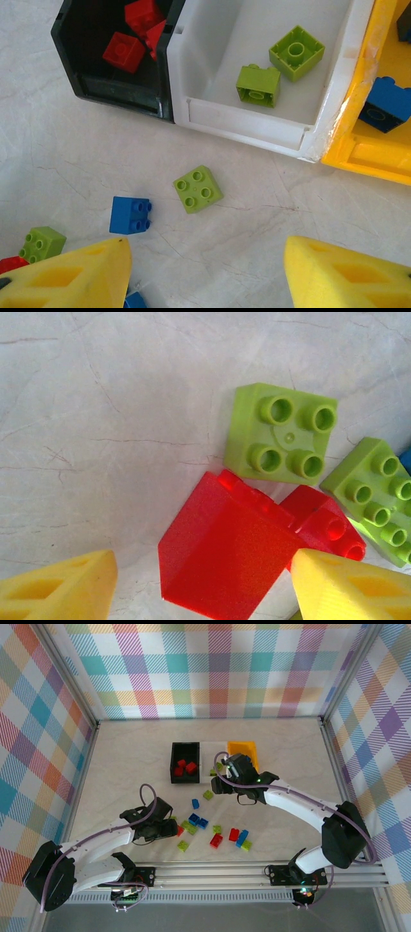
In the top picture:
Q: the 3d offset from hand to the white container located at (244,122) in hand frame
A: It needs 3.0 centimeters right, 1.0 centimeters up and 11.5 centimeters forward.
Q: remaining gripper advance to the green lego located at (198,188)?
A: Roughly 11.2 centimeters ahead of the tips.
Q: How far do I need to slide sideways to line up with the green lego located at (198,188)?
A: Best guess: 0.6 centimeters left.
